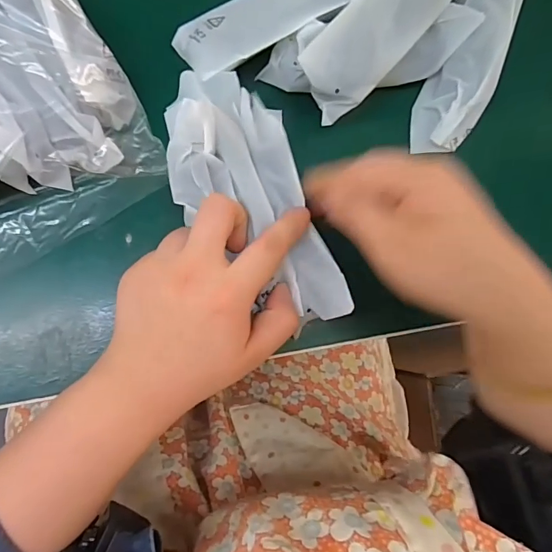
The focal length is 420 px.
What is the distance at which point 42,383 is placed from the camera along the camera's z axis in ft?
0.78

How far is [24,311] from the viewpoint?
0.24m

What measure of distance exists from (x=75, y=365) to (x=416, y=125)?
280mm

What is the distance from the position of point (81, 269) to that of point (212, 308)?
0.10 meters

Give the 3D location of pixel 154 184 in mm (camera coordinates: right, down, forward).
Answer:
(-80, -59, 262)

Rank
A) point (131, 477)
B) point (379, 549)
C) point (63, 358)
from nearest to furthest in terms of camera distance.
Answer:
point (379, 549)
point (63, 358)
point (131, 477)

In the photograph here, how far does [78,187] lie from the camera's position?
25.5cm

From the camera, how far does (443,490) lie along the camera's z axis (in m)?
0.25

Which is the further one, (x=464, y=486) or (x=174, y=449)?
(x=174, y=449)

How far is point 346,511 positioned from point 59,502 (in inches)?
5.96

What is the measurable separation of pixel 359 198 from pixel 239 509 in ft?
0.63

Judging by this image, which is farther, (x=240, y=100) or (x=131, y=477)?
(x=131, y=477)

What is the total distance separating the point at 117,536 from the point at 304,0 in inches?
13.23

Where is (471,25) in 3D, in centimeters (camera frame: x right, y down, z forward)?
(13.0, -17.1, 30.0)

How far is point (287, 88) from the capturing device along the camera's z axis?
0.28 metres

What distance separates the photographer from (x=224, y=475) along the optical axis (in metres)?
0.33

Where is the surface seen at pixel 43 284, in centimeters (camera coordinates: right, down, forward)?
(-14.5, 0.5, 24.4)

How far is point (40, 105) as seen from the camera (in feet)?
0.74

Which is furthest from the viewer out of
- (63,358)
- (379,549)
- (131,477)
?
(131,477)

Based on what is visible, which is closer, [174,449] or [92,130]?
[92,130]

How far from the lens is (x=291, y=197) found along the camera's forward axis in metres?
0.25

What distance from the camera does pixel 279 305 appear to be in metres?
0.23

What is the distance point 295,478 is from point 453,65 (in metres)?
0.33
